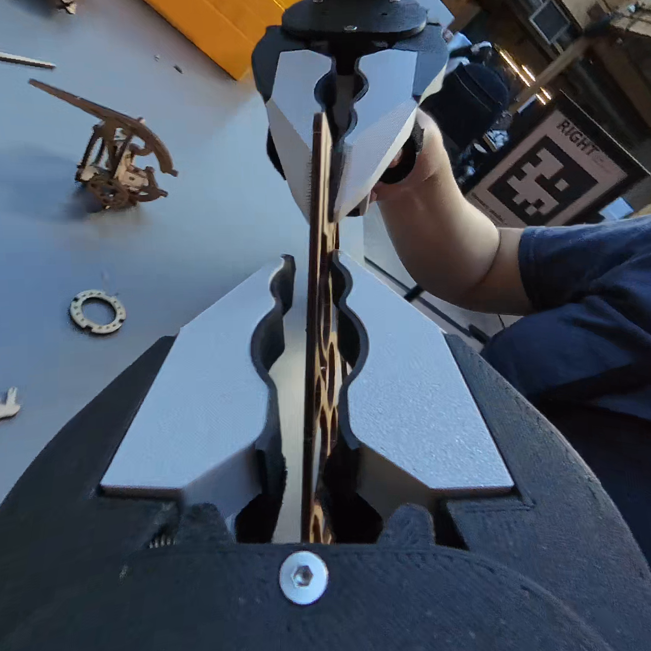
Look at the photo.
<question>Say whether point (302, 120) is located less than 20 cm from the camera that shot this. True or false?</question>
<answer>True</answer>
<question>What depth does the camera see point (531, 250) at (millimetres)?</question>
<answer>397 mm</answer>
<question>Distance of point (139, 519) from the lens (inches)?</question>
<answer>2.5 in</answer>
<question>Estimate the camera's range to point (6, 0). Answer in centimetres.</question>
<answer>28.7 cm</answer>
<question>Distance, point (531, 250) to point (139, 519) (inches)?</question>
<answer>16.5 in</answer>
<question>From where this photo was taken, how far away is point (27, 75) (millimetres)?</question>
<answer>260 mm</answer>
